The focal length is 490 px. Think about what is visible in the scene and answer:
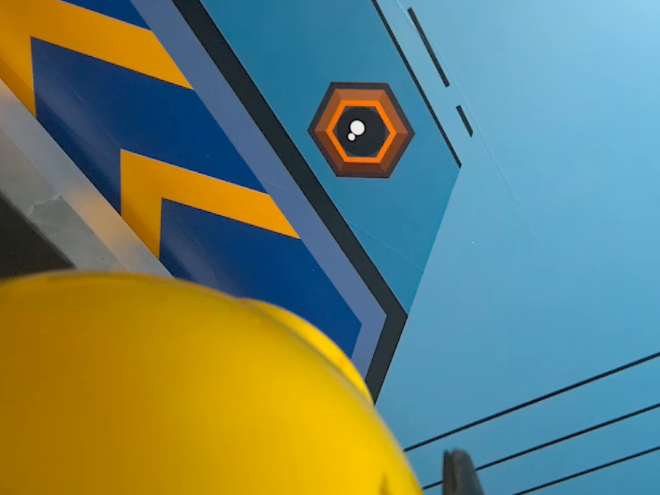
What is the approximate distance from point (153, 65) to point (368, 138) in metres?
0.098

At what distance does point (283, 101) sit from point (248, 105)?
16mm

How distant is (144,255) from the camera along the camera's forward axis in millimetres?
271

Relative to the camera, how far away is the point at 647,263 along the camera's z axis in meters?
0.227

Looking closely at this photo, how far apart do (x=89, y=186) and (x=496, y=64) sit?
0.647 ft

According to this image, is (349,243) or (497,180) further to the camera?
(349,243)

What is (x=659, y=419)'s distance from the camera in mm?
277

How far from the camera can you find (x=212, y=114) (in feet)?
0.769

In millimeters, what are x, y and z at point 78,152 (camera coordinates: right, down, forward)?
(-116, -44, 257)

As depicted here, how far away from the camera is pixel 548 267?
24.0cm

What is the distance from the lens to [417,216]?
0.240m

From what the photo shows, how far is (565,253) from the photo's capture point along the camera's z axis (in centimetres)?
23.4

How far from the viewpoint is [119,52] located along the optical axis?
228 millimetres

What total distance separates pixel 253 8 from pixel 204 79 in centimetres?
3.8

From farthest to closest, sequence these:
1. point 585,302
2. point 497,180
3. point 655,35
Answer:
point 585,302
point 497,180
point 655,35

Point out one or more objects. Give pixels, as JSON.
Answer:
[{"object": "plain yellow round bowl", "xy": [77, 455]}]

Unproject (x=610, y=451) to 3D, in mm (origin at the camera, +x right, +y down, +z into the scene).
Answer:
(179, 122, 298)

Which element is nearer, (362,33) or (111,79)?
(362,33)
